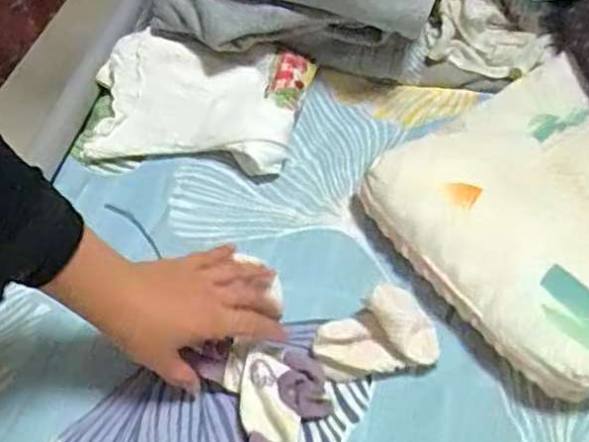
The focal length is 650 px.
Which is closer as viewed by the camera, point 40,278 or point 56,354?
point 40,278

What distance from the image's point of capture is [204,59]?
665 millimetres

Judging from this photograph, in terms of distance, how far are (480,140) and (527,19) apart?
0.182 meters

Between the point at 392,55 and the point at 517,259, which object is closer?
the point at 517,259

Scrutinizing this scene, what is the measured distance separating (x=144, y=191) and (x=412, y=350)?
0.292 metres

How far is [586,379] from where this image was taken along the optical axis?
473 mm

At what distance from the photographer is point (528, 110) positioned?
2.092 ft

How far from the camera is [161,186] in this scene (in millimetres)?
631

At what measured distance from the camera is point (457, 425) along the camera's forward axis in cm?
49.7

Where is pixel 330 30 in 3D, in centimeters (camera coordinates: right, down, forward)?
(3.6, -19.2, 64.9)

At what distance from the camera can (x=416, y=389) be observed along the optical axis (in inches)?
20.40

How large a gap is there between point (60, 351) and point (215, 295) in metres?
0.153

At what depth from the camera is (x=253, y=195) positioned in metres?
0.632

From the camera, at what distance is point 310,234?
0.613m

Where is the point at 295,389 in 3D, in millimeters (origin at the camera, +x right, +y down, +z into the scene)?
(1, 128, 513)

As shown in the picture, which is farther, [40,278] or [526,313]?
[526,313]

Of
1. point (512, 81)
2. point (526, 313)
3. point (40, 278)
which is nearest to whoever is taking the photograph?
point (40, 278)

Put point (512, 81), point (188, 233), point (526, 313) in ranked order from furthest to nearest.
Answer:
point (512, 81)
point (188, 233)
point (526, 313)

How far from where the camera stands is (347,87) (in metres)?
0.699

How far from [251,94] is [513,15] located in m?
0.297

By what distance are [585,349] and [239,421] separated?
259 mm

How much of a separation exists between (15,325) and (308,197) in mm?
288

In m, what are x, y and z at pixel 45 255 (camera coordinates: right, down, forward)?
(-0.153, 0.021, 0.399)
